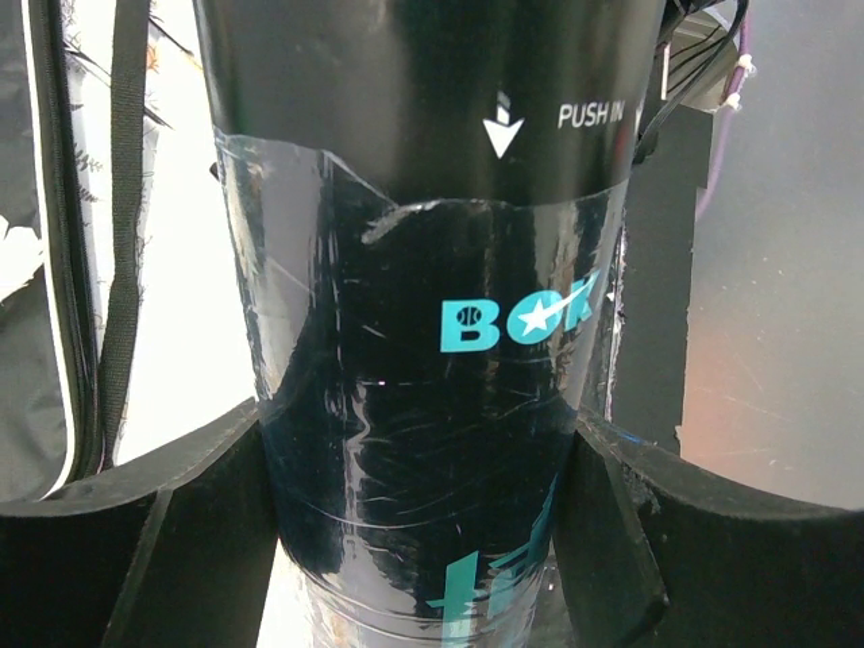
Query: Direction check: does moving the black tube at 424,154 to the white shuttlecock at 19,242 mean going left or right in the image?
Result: Left
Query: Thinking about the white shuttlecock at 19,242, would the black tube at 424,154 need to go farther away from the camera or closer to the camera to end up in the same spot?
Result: Farther
